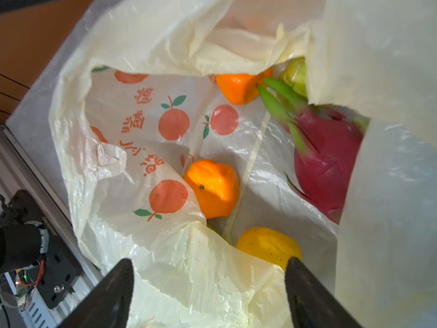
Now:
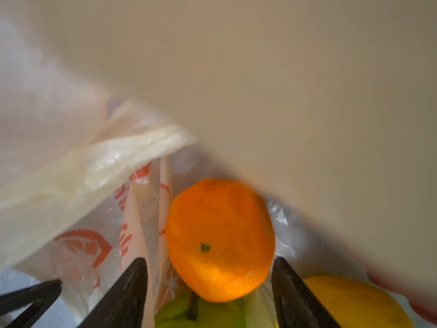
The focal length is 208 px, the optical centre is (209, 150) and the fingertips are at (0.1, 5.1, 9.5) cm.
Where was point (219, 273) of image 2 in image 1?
[207, 200]
